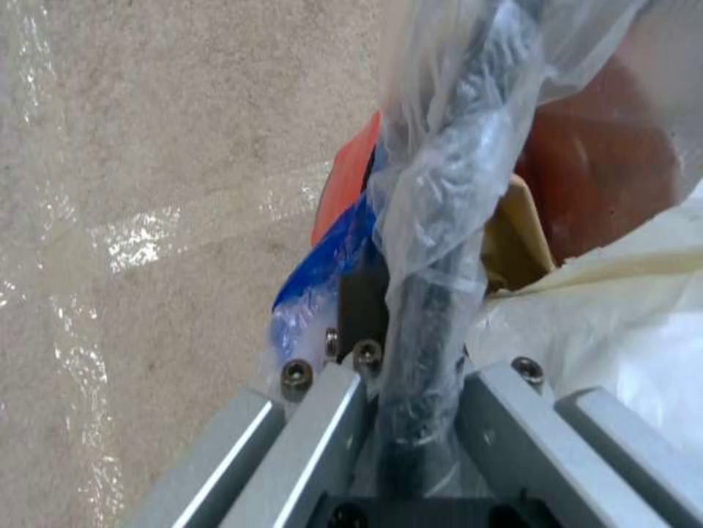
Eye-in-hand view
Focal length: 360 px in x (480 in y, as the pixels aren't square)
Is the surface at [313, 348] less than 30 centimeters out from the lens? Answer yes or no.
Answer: Yes
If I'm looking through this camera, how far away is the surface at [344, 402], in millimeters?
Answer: 83 millimeters from the camera.
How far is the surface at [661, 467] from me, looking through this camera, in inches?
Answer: The surface at [661, 467] sits about 2.6 inches away.
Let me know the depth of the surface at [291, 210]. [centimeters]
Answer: About 42.9 centimeters.
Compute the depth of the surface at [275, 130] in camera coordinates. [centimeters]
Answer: Depth: 43.3 centimeters.
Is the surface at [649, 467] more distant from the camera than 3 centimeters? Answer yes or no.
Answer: Yes
